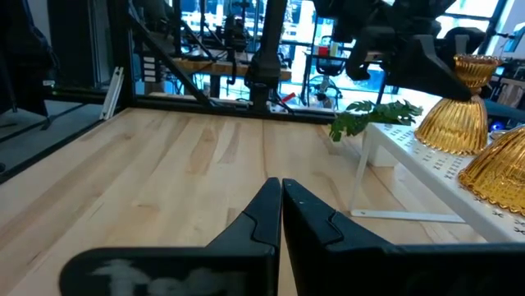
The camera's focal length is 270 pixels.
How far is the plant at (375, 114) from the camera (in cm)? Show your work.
True size ≈ 16.1 cm
Edge pixels: (332, 125), (414, 106)
Size in pixels = √((414 − 332)² + (125 − 106)²) = 84 px
Distance = focal length × true size ÷ size in pixels = 270 × 16.1 ÷ 84 = 51.8 cm
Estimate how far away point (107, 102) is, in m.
0.67
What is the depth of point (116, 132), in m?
0.58
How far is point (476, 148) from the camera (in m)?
0.26
